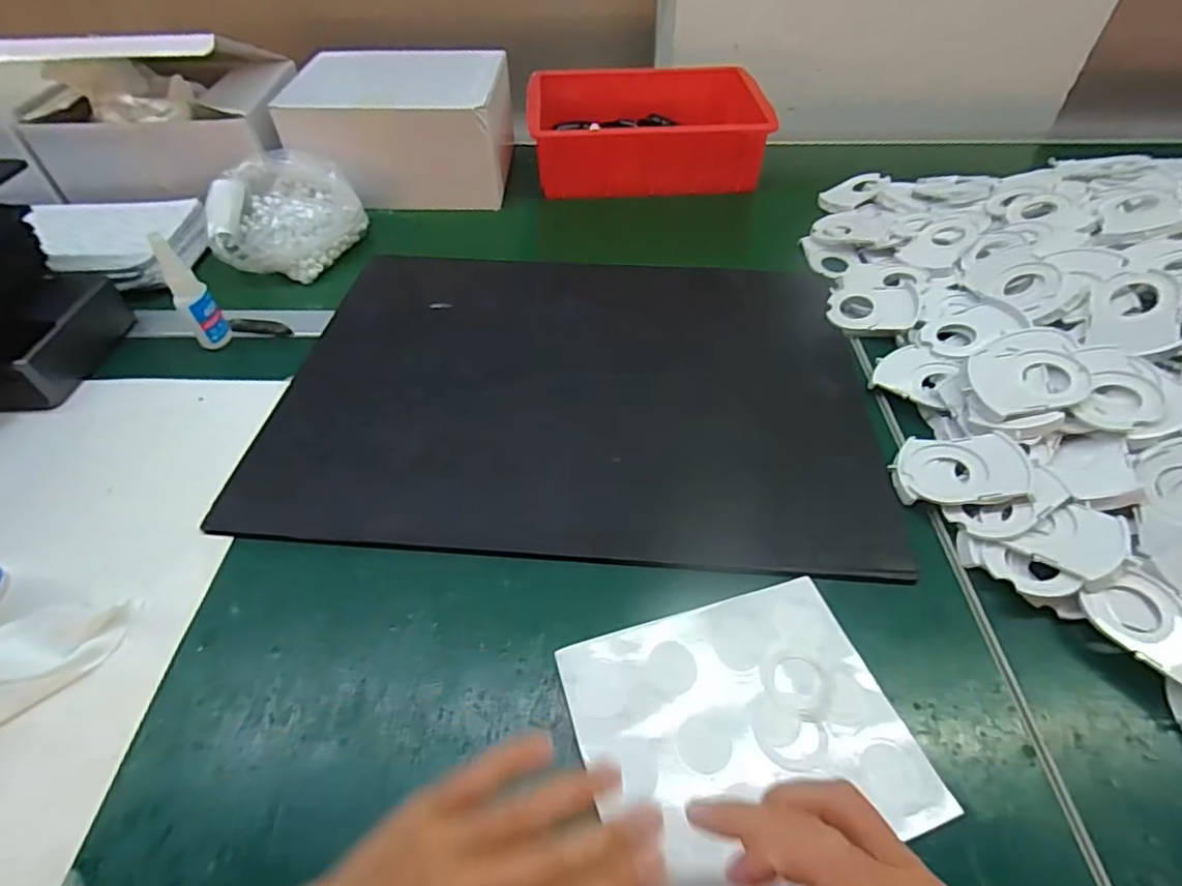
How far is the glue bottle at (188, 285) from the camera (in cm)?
52.5
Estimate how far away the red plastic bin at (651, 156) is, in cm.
75.8
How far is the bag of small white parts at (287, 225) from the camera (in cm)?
64.4
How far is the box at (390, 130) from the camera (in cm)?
73.4
